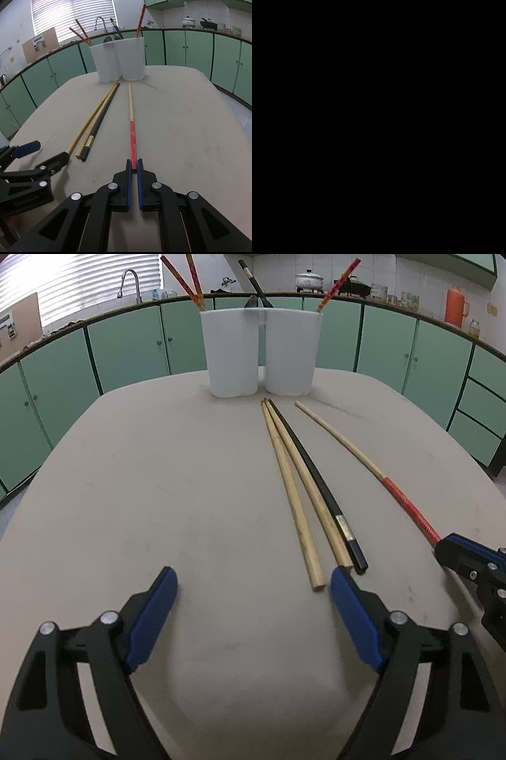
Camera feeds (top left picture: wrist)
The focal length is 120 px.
I'm trying to tell which is farther from the camera, pixel (38, 131) or the white two-compartment holder near (122, 60). Answer in JSON. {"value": "white two-compartment holder near (122, 60)"}
What's the depth of pixel (167, 168) in this frame, in meters? Answer in JSON. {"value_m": 0.117}
The red-handled chopstick near (132, 135) and the white two-compartment holder near (122, 60): distance, in meters? Answer in JSON. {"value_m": 0.233}
How far is pixel (142, 221) from where the picture was taken, in meters? Answer in JSON. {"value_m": 0.080}
Is pixel (206, 48) in front of pixel (213, 114), as seen from the camera? Answer in JSON. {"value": false}
Which of pixel (88, 169) and pixel (232, 101) is at the front, depth-wise? Answer in JSON. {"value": "pixel (88, 169)"}
